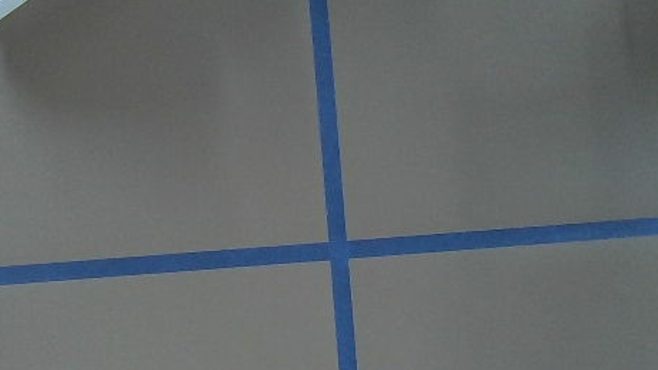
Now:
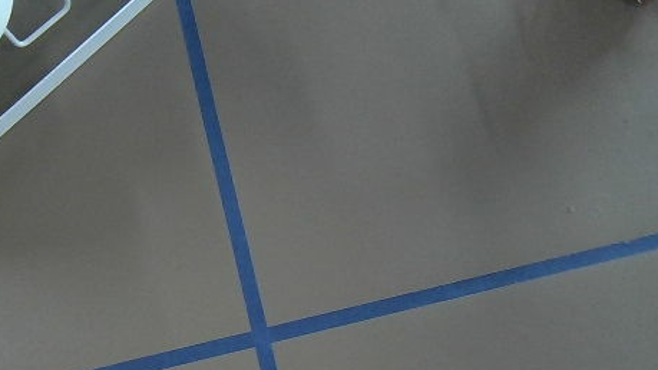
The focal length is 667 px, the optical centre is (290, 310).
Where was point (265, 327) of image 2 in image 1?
[345, 240]
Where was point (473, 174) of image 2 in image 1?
[604, 105]
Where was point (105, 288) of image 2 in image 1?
[173, 167]
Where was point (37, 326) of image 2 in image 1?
[93, 197]
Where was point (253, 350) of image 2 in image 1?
[327, 263]
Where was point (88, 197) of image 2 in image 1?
[166, 58]
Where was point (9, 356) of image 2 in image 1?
[57, 226]
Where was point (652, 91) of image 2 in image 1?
out of view
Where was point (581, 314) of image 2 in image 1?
out of view
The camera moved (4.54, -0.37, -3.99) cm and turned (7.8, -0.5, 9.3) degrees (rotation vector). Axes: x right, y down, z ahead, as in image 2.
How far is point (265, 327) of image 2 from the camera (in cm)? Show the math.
Same point in image 1: (345, 240)
Lens distortion: small
Corrected for the turn = (345, 240) rotated by (-7.8, 0.5, -9.3) degrees = (346, 322)
Disparity in x = 346 - 265 = 81 px
Pixels from centre = 346 - 290 = 56 px
Depth = (focal length * move right - pixels from centre * move ahead) / disparity = (667 * 4.54 - 56 * (-3.99)) / 81 = (3028.18 - (-223.44)) / 81 = 3251.62 / 81 = 40.1 cm
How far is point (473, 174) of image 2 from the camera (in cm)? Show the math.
Same point in image 1: (604, 105)
Lens distortion: small
Corrected for the turn = (604, 105) rotated by (-7.8, 0.5, -9.3) degrees = (571, 154)
Disparity in x = 571 - 473 = 98 px
Pixels from centre = 571 - 290 = 281 px
Depth = (focal length * move right - pixels from centre * move ahead) / disparity = (667 * 4.54 - 281 * (-3.99)) / 98 = (3028.18 - (-1121.19)) / 98 = 4149.37 / 98 = 42.3 cm
